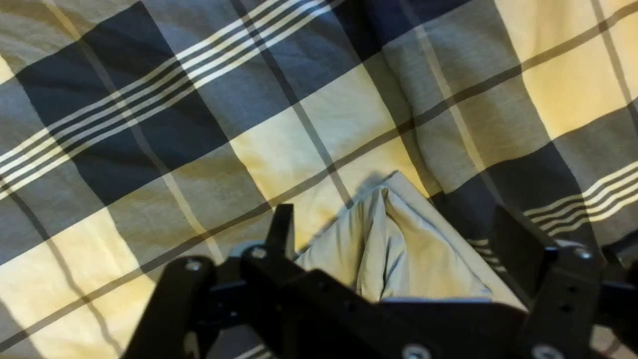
1. what depth is the flat lighter grey towel at column 431, row 217 at
[A] 207 millimeters [B] 114 millimeters [C] 63 millimeters [D] 376 millimeters
D
2. Checking: how far is the point at column 85, row 175 from my camera right now?
[A] 199 millimeters [B] 389 millimeters
B
3. I need to know if the point at column 178, row 65 is closer than 900 millimeters to the camera.
[A] Yes [B] No
A
4. Checking: how far is the point at column 318, row 251 from my camera right now?
[A] 378 millimeters [B] 181 millimeters
A
5. what depth is the point at column 141, row 107 at
[A] 732 millimeters [B] 379 millimeters
B
6. From this vantage point, how far off is the point at column 129, row 241?
[A] 398 millimeters [B] 715 millimeters
A
